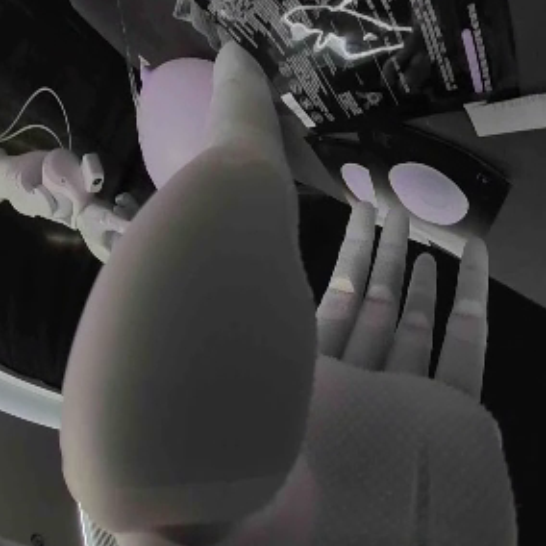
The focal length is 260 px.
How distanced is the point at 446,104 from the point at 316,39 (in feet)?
0.277

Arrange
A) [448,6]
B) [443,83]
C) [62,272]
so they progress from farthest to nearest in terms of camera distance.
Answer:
[62,272] > [443,83] > [448,6]

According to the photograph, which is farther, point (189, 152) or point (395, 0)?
point (189, 152)

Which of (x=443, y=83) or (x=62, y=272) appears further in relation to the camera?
(x=62, y=272)

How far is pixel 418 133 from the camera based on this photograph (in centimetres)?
16.2

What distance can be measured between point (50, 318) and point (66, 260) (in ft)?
1.039

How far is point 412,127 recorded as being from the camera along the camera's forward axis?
16.2cm

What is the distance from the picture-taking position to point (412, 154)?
7.28 inches

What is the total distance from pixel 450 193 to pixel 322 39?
0.151 metres

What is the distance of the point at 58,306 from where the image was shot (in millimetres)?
1193

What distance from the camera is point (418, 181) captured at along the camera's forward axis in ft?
0.677

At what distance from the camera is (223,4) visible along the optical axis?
0.133 metres

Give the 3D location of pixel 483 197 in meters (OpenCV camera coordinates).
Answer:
(0.167, -0.043, 0.161)

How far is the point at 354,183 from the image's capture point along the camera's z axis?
0.295 metres

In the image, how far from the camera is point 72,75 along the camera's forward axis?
853 mm

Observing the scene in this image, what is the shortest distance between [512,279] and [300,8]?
292mm

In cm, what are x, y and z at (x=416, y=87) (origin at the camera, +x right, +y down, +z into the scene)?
(8.3, -8.3, 11.9)

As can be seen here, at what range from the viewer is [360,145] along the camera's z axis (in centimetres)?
22.6

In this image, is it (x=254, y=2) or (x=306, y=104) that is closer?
(x=254, y=2)

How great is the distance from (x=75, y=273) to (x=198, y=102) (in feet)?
4.603

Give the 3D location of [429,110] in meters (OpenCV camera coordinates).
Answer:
(0.096, -0.077, 0.128)

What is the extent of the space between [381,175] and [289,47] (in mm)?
147

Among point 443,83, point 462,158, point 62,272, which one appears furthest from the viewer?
point 62,272
